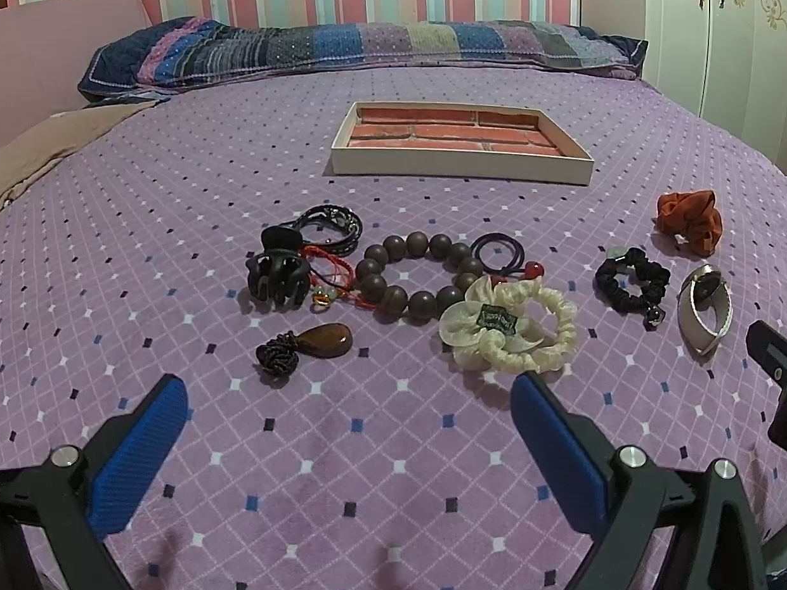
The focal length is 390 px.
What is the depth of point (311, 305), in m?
0.285
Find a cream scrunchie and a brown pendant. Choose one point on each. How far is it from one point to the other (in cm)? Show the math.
Cream scrunchie: at (511, 329), depth ≈ 22.7 cm
Brown pendant: at (327, 341), depth ≈ 24.7 cm
Difference across the image ≈ 11.6 cm
Depth difference = 24.7 - 22.7 = 2.0 cm
Straight-line distance = √(difference across the image² + depth difference²) = √(11.6² + 2.0²) = 11.8 cm
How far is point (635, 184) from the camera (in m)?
0.418
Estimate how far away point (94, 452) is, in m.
0.065
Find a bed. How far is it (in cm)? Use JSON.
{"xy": [156, 224], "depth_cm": 39.7}
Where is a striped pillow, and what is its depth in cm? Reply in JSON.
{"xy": [359, 44], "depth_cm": 115.2}
